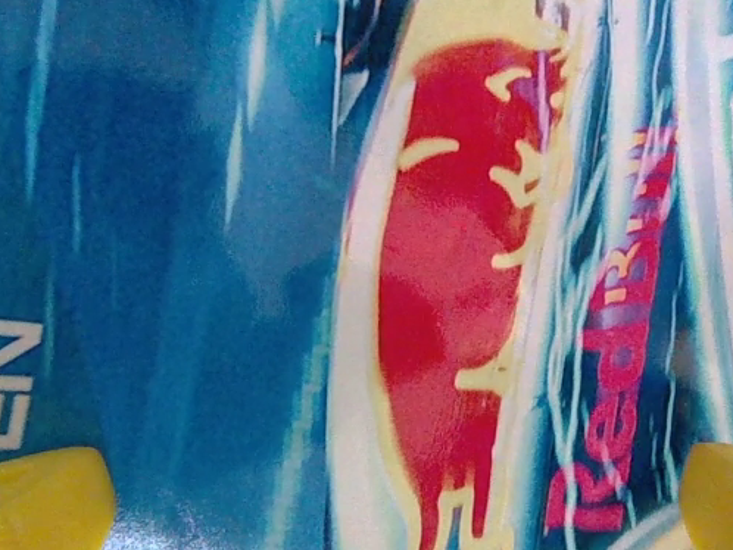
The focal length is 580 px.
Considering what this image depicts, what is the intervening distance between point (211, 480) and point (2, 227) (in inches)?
2.03

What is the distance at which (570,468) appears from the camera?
0.440 ft

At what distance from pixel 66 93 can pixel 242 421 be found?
58 mm

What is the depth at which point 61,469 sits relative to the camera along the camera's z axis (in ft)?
0.277

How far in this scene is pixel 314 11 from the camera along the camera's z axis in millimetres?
93

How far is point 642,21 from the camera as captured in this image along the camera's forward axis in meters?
0.120

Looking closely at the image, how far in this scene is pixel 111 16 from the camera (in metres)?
0.082

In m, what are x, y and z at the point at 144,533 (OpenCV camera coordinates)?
(-0.036, 0.042, 0.097)

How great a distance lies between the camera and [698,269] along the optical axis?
140 millimetres

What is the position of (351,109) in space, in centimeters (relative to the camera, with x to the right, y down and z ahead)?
(-0.3, -2.8, 9.8)

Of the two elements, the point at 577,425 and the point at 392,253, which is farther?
the point at 577,425

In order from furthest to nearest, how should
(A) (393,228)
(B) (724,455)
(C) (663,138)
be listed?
(C) (663,138)
(A) (393,228)
(B) (724,455)

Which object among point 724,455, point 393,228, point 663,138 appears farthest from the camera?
point 663,138

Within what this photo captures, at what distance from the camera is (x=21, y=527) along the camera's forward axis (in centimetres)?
7.6

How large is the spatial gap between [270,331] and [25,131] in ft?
0.153

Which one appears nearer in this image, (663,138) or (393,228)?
(393,228)

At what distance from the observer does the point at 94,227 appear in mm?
86

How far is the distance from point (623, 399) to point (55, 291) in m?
0.122

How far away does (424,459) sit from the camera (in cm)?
11.7

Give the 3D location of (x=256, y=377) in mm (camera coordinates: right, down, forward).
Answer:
(-19, 17, 100)

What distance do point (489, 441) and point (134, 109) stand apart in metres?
0.093
